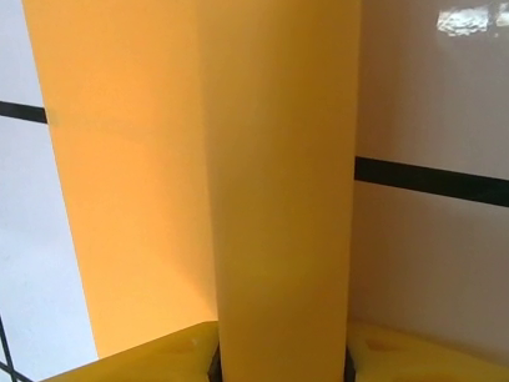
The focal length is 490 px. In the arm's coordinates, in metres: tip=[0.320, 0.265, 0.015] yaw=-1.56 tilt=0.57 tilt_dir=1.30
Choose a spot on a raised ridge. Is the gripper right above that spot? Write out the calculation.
Raised ridge: at (283, 358)
Spot straight below the gripper: (282, 344)
Gap right in the image ≈ 0.011 m
Gap up in the image ≈ 0.014 m (as if seen from straight overhead; perspective puts the point's pixel below the landing spot)
Image right, in the arm's axes = (cos(yaw), sin(yaw)) = (cos(-1.56), sin(-1.56)) = (0.011, -1.000)
Image up, in the arm's axes = (-sin(yaw), cos(yaw)) = (1.000, 0.011)
Move = gap right * image right + gap up * image up = 0.011 * (0.011, -1.000) + 0.014 * (1.000, 0.011) = (0.014, -0.011) m
Target = tip + move = (0.320, 0.265) + (0.014, -0.011) = (0.334, 0.254) m
Length of the move = sqrt(0.014^2 + (-0.011)^2) = 0.018 m
Lined up (within 0.02 m)? 0.018 < 0.02, so yes
